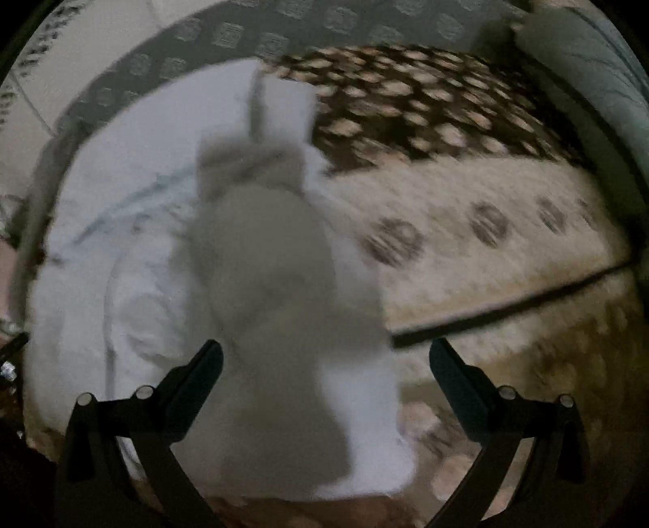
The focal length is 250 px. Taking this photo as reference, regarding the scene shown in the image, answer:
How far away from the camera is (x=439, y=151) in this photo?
0.783 feet

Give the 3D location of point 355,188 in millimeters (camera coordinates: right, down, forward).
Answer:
(31, -80, 238)

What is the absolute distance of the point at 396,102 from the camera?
0.29 meters

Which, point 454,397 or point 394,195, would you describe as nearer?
point 454,397

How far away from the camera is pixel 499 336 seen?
0.548 feet

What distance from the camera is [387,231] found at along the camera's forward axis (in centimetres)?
21.2

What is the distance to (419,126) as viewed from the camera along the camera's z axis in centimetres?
26.2

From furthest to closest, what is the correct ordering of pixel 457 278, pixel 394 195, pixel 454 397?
pixel 394 195 → pixel 457 278 → pixel 454 397

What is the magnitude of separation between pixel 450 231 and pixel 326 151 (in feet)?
0.55

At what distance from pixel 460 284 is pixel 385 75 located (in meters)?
0.38

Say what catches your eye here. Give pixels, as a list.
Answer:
- dark floral band (426, 106)
- grey patterned headboard (283, 32)
- cream band (486, 227)

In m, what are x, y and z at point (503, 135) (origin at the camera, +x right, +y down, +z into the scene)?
(0.240, -0.179, 0.235)

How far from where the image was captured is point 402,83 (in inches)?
12.33

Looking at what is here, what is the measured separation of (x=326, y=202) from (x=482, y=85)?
1.296 feet

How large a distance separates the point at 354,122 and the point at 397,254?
20.2 cm

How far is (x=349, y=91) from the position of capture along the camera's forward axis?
32.4cm

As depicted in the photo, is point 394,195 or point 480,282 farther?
point 394,195

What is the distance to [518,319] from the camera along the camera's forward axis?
0.551ft
